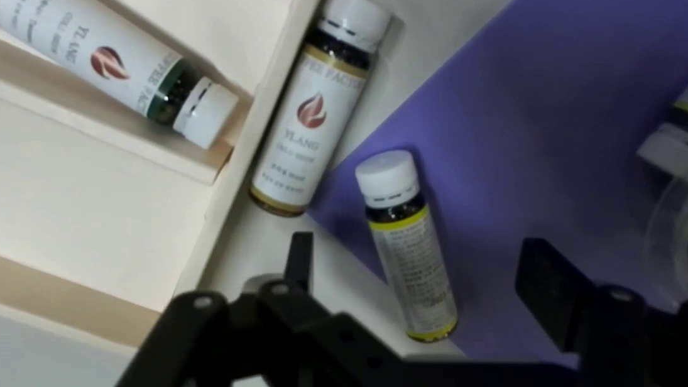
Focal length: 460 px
Prompt: Can you tell how far pixel x=39, y=190 is from the camera? Answer in a sentence.
Response: From the viewpoint of this photo, pixel x=39, y=190 is 180 millimetres away.

Prompt: How far away from the viewer does pixel x=335, y=126 sit? Answer in a sentence.
Response: From the viewpoint of this photo, pixel x=335, y=126 is 155 millimetres away.

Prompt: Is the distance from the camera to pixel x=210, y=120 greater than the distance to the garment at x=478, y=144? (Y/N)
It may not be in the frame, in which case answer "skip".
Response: skip

